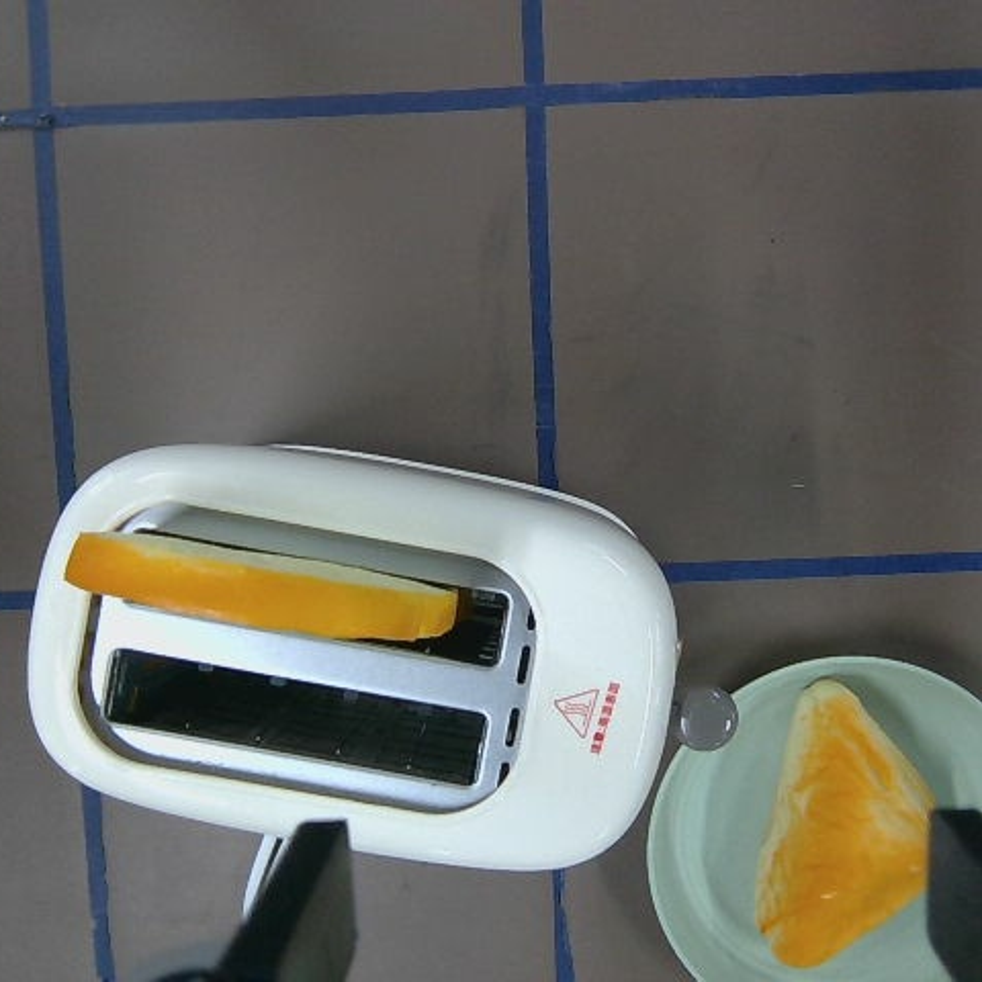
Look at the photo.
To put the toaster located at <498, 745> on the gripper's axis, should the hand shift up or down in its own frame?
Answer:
Down.
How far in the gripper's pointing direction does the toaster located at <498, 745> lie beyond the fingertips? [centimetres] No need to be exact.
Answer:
Roughly 16 centimetres.
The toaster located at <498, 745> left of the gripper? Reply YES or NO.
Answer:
YES
